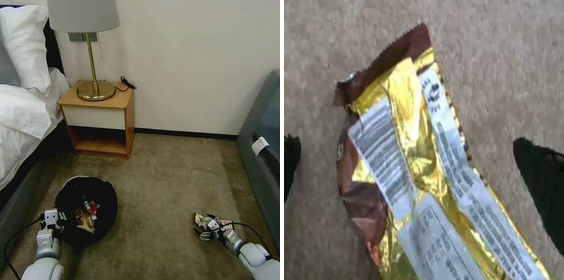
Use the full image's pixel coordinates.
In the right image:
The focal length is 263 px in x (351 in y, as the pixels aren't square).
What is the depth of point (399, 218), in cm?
12.5
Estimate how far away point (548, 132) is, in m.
0.18
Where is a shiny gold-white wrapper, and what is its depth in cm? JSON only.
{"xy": [428, 194], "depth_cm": 13.3}
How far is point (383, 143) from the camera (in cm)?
13.1
